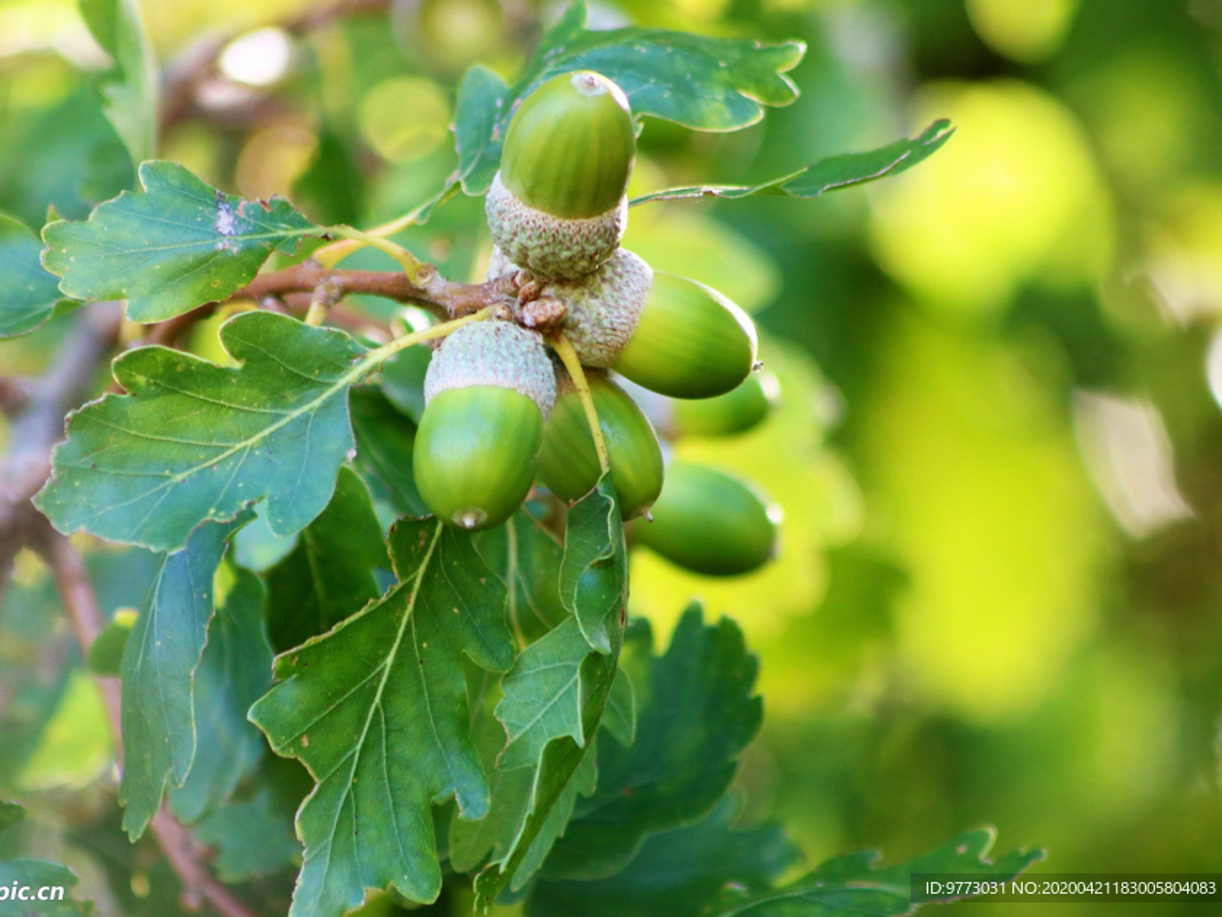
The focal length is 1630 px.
Q1. What's the camera's distance to the green acorn at <483, 422>? In cm, please.
A1. 17.7 centimeters

Q2. What's the camera's distance to the small unripe acorn at <565, 176>? In cm, please.
A2. 17.9 centimeters

Q3. What's the camera's distance to the cluster of acorn at <607, 332>? In cm, please.
A3. 19.1 centimeters

